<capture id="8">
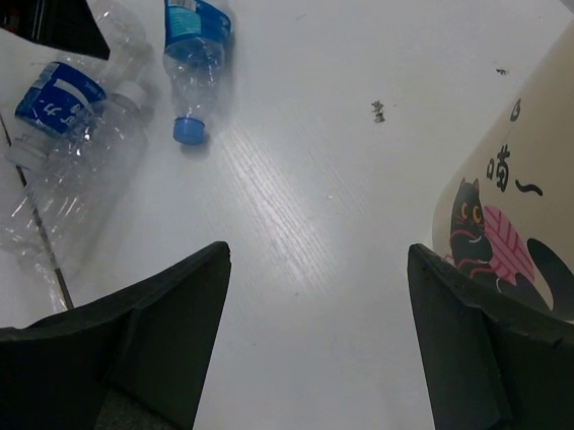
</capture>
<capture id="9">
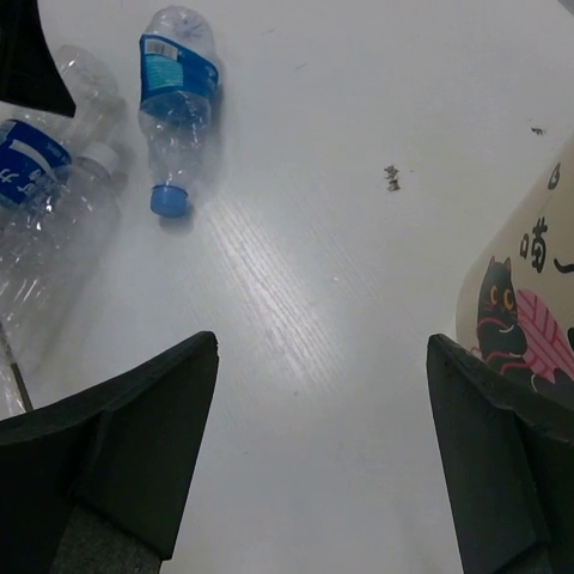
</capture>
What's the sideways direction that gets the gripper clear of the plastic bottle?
right
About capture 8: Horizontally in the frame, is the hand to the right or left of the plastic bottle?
right
